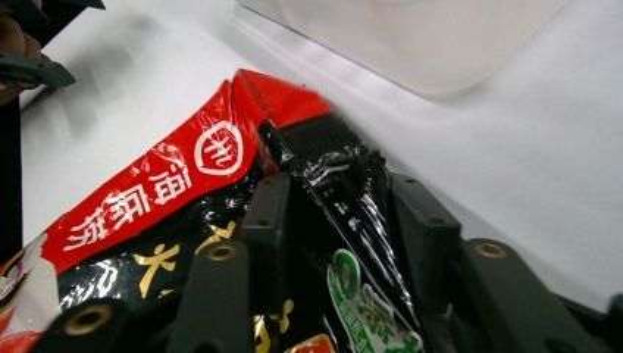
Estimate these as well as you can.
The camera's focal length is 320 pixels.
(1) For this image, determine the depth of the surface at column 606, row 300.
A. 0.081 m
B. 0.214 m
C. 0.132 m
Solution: A. 0.081 m
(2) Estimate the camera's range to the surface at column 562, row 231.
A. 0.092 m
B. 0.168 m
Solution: A. 0.092 m
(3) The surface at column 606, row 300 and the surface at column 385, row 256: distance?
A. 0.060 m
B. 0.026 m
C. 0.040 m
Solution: A. 0.060 m
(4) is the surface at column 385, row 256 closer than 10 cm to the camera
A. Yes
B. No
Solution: A. Yes
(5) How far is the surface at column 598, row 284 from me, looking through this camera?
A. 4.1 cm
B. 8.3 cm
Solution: B. 8.3 cm
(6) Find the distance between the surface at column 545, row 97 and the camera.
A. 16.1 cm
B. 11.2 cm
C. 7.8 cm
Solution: B. 11.2 cm
